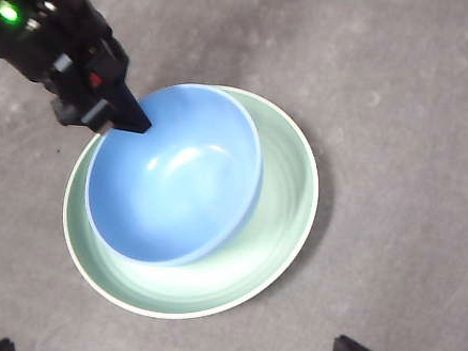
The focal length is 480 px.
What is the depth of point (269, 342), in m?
0.34
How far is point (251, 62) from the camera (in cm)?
43.8
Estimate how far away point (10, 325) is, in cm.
39.2
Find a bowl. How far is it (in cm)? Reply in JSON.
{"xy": [173, 188], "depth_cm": 39.4}
